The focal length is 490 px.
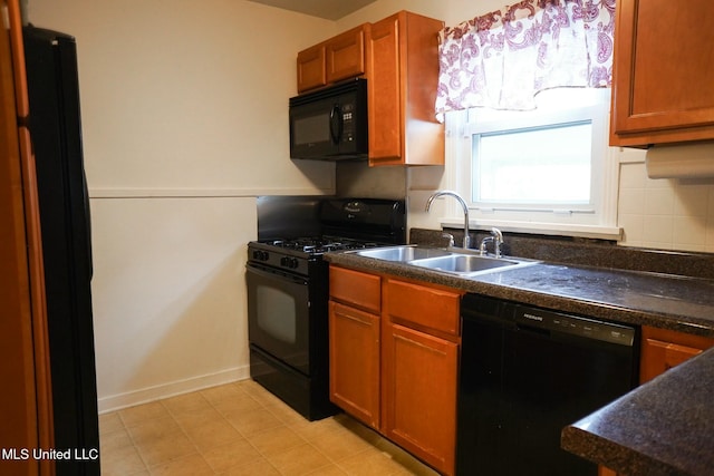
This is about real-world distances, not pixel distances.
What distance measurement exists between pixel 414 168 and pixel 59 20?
2.05 metres

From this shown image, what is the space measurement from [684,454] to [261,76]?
3.09 metres

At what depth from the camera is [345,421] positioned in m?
2.59

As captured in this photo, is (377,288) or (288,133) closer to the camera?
(377,288)

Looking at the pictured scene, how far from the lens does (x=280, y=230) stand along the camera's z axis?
130 inches

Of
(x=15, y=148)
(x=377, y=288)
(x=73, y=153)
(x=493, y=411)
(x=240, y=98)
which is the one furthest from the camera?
(x=240, y=98)

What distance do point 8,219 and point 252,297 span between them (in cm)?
245

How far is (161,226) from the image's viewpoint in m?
2.87

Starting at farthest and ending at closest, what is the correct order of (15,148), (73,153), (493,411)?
(493,411)
(73,153)
(15,148)

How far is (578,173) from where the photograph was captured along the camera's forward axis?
7.24 ft

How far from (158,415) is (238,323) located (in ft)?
2.36

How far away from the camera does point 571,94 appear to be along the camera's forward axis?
2180 millimetres

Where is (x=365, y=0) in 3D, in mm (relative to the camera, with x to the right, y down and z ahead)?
(53, -1504, 3074)

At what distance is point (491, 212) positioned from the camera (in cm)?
257

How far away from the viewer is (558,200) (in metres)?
2.29

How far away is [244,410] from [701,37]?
103 inches

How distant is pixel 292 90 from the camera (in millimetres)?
3314

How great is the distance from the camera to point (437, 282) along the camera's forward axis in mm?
1900

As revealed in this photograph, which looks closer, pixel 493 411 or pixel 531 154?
pixel 493 411

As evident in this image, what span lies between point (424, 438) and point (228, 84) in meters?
2.34

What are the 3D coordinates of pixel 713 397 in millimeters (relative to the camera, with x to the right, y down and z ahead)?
(528, 236, 719)

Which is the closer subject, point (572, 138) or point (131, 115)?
point (572, 138)

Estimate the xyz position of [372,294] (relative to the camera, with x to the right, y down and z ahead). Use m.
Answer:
(0.07, 0.26, 2.25)
